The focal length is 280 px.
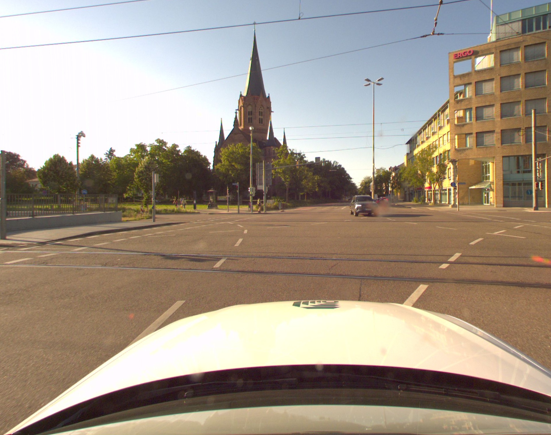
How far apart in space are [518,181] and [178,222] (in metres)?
40.8

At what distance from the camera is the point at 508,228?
11156 mm

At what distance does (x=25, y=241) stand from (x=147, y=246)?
211 inches

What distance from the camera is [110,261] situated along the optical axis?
25.1 ft

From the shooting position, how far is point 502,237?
8872mm

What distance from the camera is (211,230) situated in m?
13.9

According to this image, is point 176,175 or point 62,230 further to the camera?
point 176,175

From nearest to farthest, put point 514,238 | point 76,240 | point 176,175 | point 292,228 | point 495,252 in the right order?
point 495,252, point 514,238, point 76,240, point 292,228, point 176,175

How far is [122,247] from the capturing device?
9.63 m

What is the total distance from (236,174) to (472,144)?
152 feet

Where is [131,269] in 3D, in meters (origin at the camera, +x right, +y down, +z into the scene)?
(-3.08, 1.10, 6.73)

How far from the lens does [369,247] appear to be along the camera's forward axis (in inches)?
316

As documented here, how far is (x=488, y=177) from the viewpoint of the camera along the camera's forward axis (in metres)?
43.5

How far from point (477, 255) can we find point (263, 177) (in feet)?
99.9

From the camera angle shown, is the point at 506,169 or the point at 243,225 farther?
the point at 506,169

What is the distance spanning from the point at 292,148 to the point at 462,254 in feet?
169

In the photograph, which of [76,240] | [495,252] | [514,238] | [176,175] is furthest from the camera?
[176,175]

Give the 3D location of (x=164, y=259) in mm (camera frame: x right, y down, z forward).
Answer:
(-2730, 1020, 7621)

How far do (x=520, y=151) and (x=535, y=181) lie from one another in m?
5.99

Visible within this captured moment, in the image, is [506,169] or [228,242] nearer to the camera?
[228,242]

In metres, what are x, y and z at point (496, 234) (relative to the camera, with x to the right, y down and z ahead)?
(8.14, 0.66, 9.48)

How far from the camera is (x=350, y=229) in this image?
12652 mm

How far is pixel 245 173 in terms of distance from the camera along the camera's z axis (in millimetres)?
65250
